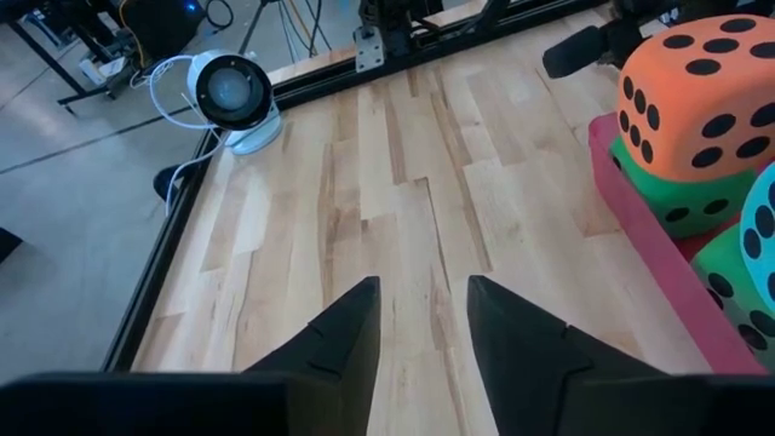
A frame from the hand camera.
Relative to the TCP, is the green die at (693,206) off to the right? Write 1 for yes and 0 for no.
1
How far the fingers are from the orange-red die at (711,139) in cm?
The orange-red die at (711,139) sits 20.5 cm from the gripper's fingertips.
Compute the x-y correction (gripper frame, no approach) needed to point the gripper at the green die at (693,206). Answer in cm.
To center the green die at (693,206) on the tool axis, the gripper moves 20.1 cm right and 2.7 cm down.
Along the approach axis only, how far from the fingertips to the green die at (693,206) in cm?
Depth-wise, along the approach, the green die at (693,206) lies in front of the fingers by 16.3 cm.
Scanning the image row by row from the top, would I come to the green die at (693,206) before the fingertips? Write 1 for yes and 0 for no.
1.
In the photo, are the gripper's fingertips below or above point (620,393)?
The gripper's fingertips appear above point (620,393) in the photo.
